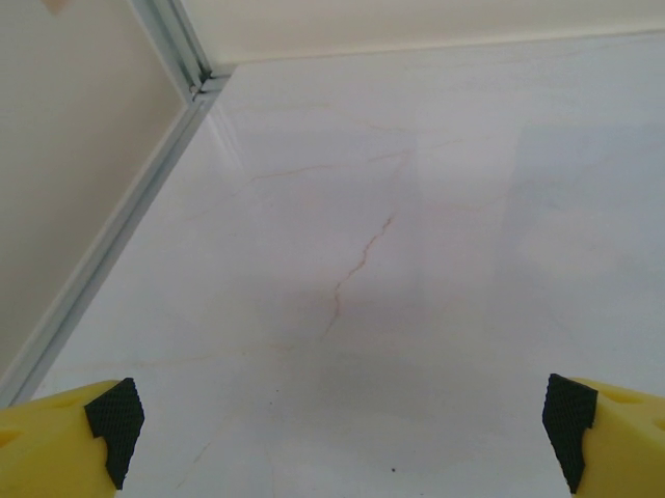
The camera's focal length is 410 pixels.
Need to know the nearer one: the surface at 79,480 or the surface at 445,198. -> the surface at 79,480
